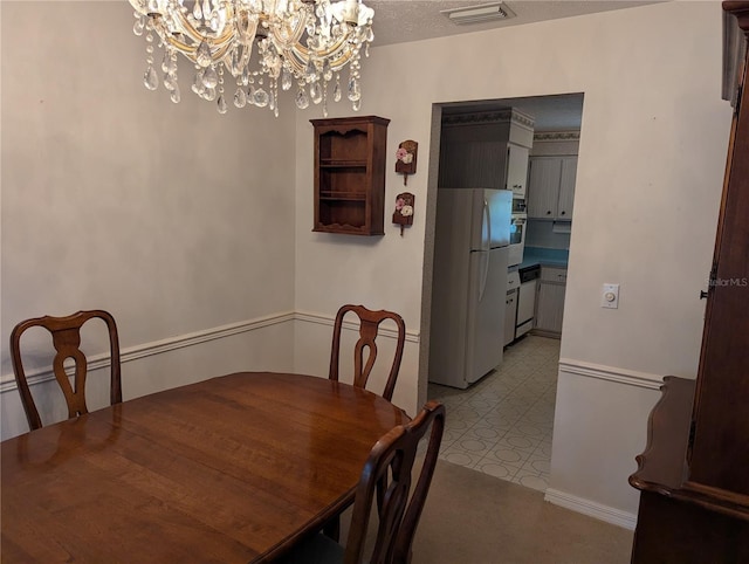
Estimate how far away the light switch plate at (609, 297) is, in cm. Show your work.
Edge pixels: (610, 283), (610, 308)
Real size ≈ 12.9 cm
Size in the image = 308 - 283 = 25 px
Focal length ≈ 500 px
Distance = focal length * real size / size in the image = 500 * 12.9 / 25 = 258.0 cm
